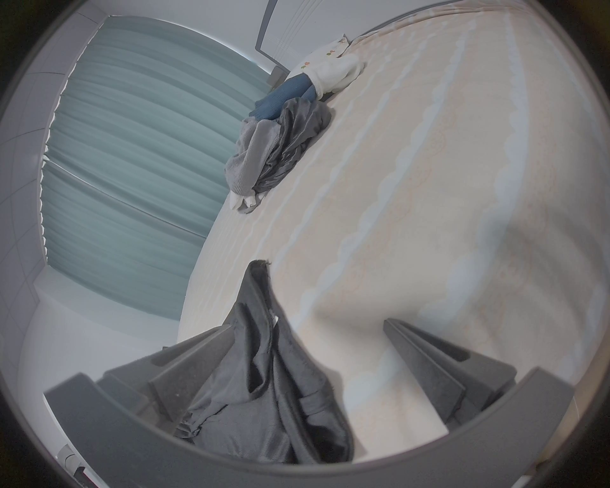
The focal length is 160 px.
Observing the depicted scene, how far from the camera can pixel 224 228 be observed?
0.64 metres

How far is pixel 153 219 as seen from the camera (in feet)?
4.29

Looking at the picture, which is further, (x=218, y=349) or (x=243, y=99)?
(x=243, y=99)

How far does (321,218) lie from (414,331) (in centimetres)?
12.7

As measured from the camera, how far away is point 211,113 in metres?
1.07

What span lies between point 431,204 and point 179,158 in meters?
1.78

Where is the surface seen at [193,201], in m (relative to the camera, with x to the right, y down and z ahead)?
(-1.092, -0.424, 1.408)

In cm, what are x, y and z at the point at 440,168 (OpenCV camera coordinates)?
(9.0, -5.0, 8.4)

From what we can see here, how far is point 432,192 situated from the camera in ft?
0.28

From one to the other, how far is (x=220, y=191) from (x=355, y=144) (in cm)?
162.1

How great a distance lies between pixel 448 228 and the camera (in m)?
0.07

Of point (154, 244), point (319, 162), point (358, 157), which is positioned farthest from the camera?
point (154, 244)

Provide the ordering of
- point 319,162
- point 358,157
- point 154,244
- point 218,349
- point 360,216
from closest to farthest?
point 218,349 → point 360,216 → point 358,157 → point 319,162 → point 154,244

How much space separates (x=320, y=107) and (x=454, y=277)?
11.66 inches

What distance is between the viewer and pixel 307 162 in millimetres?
244

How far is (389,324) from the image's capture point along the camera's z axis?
0.07 meters

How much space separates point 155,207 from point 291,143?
178.7 cm

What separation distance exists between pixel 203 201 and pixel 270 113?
146.8 centimetres

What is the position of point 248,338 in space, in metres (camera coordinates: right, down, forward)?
(-0.060, 0.101, 0.158)

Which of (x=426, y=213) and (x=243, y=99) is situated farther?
(x=243, y=99)

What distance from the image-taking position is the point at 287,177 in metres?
0.29

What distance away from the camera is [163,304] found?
72.13 inches

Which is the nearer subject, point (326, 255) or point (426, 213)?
point (426, 213)
